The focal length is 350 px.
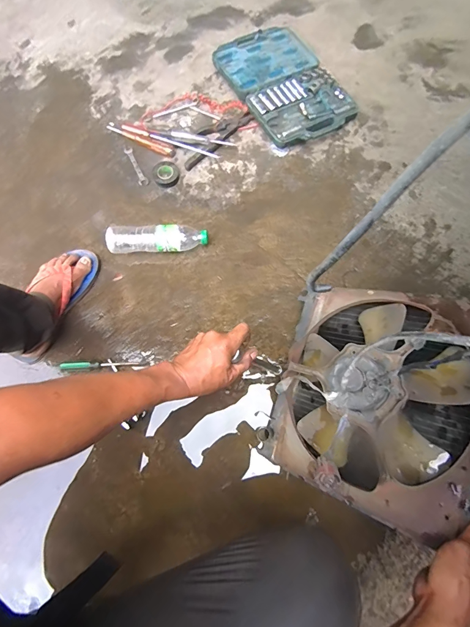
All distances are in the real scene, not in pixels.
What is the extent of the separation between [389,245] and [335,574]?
65.1 cm

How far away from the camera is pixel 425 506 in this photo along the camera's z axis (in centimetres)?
44.6

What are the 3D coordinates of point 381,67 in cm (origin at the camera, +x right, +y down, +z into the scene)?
(39.1, -65.5, 94.1)

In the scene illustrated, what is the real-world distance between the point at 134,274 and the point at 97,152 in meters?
0.35

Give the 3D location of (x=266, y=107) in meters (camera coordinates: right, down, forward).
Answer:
(0.077, -0.506, 0.868)

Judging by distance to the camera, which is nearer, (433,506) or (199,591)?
(199,591)

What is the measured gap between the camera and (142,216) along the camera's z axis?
844 millimetres

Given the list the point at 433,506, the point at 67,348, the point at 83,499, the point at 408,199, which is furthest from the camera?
the point at 408,199

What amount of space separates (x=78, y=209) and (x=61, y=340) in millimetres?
316

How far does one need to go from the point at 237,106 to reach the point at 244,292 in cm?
50.9

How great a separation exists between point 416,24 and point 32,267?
119.1 centimetres

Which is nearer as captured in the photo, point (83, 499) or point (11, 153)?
point (83, 499)

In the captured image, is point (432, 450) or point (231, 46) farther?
point (231, 46)

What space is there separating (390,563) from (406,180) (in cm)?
64.8

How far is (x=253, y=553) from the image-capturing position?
1.278 feet

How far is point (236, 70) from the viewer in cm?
91.2

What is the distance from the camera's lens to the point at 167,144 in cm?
87.9

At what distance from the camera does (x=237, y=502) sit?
66.5cm

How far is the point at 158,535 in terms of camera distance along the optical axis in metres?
0.64

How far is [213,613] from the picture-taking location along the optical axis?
1.137 ft

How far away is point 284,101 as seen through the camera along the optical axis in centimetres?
87.7

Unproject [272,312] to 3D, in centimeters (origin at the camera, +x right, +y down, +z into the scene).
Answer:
(8.0, -0.2, 75.8)

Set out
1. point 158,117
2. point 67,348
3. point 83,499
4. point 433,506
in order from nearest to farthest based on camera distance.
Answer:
point 433,506, point 83,499, point 67,348, point 158,117
